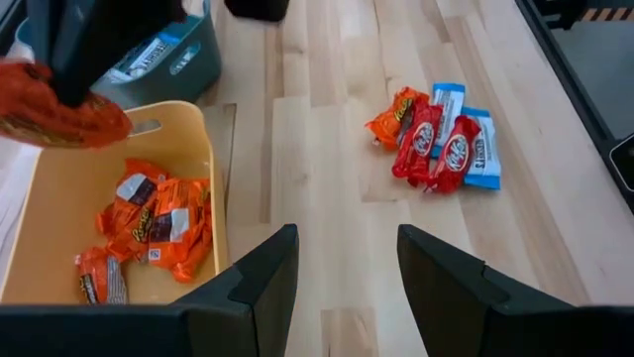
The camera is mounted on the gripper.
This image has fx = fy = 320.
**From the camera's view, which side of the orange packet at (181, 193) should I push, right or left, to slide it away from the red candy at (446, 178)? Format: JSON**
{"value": "right"}

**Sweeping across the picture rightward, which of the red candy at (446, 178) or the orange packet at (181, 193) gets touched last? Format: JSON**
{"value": "the red candy"}

